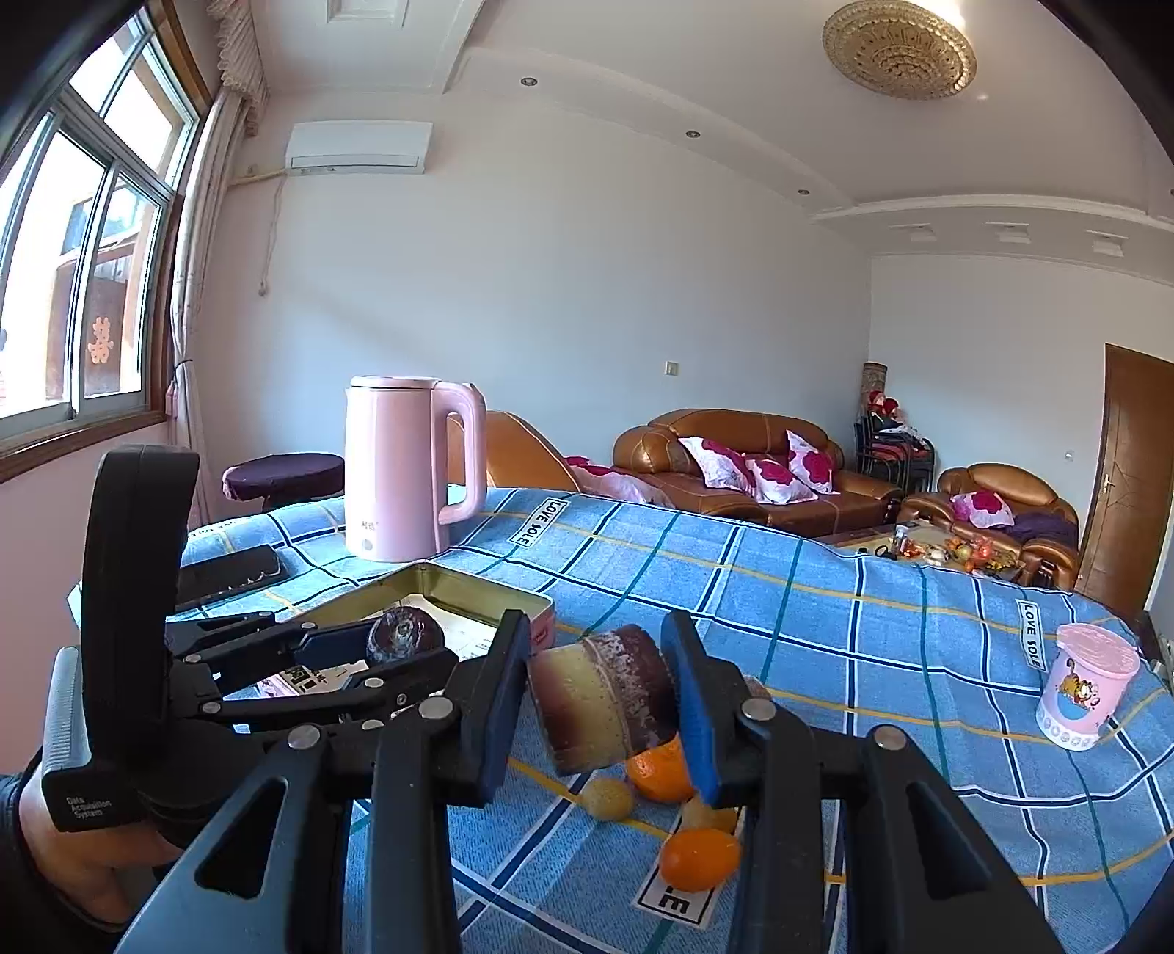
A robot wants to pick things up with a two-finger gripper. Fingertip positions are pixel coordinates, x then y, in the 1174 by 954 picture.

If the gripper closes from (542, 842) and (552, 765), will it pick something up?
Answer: No

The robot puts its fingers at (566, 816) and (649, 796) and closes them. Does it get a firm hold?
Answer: No

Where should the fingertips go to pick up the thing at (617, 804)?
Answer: [[590, 775], [626, 835]]

